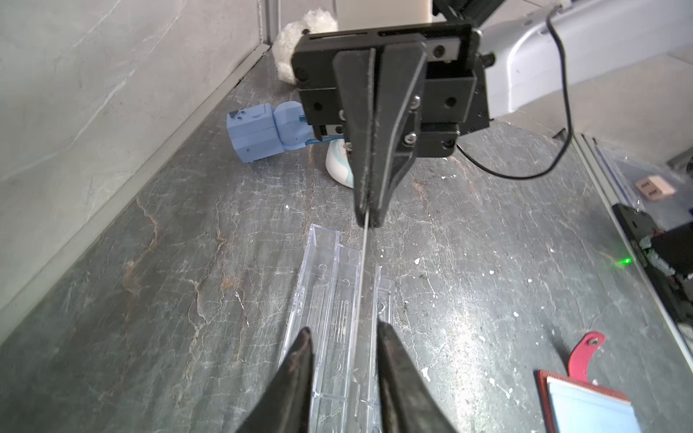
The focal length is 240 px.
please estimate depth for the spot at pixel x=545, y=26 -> roughly 186 millimeters
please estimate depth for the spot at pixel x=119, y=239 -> roughly 247 millimeters
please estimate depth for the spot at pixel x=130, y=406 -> roughly 185 millimeters
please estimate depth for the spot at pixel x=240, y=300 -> roughly 240 millimeters
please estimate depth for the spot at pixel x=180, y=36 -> roughly 322 millimeters
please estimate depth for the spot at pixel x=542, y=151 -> roughly 513 millimeters
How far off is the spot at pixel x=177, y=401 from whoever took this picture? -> roughly 192 millimeters
